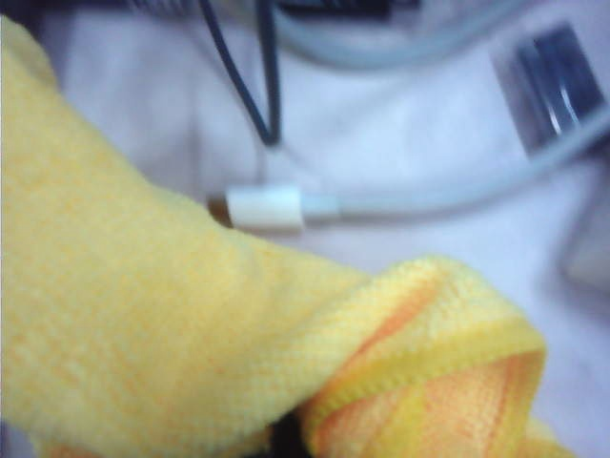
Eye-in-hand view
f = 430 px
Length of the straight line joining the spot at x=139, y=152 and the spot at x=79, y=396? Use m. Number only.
0.07
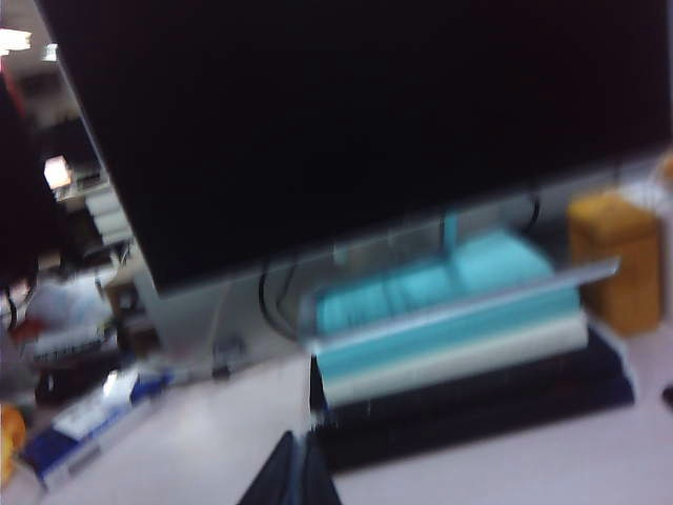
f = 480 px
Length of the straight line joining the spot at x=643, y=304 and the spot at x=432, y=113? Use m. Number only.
0.31
